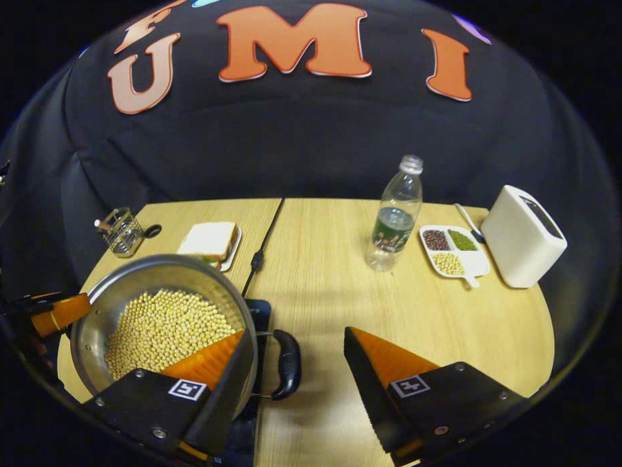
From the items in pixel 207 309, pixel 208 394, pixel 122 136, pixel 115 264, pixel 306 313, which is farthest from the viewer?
pixel 122 136

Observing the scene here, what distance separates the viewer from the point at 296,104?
1.571ft

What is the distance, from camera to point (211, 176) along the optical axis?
62.7 cm

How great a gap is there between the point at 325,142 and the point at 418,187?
364mm

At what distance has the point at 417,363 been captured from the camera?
0.08m

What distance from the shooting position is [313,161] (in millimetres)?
599

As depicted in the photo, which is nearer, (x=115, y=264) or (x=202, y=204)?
(x=115, y=264)

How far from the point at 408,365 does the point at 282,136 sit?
60.3 centimetres

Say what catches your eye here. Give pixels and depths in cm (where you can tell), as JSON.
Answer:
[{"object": "white box", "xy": [523, 234]}, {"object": "cooktop", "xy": [259, 308], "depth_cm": 32.6}, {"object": "pot", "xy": [160, 278], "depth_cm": 25.2}, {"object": "wooden table", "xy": [334, 295], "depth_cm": 35.5}, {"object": "plate", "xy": [237, 246], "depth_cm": 44.4}, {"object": "wire holder", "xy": [121, 231]}]

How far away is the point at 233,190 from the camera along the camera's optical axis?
0.67m

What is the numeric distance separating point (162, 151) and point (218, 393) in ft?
2.51

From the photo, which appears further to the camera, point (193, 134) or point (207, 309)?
point (193, 134)

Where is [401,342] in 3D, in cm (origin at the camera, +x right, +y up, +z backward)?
(14.3, -18.0, -27.6)

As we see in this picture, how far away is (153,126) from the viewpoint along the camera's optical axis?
0.49 metres

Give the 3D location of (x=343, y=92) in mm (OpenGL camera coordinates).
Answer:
(93, 407, -452)

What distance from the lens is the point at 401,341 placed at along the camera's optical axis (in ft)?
0.91

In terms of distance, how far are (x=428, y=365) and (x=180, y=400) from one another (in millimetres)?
110

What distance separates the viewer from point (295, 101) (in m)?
0.47
